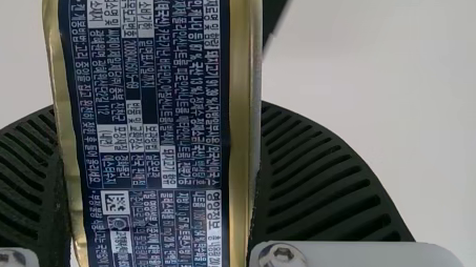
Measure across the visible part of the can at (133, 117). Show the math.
True size ≈ 4.5 cm
Endpoints: (56, 117), (259, 117)
Apparent size = 259 − 56 = 203 px
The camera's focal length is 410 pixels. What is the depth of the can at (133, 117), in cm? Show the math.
Depth = focal length × true size ÷ apparent size = 410 × 4.5 ÷ 203 = 9.1 cm
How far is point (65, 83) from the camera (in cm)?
9.0
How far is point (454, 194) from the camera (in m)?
0.290
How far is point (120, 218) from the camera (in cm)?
9.8
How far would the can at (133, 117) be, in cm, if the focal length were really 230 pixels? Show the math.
Depth = focal length × true size ÷ apparent size = 230 × 4.5 ÷ 203 = 5.1 cm
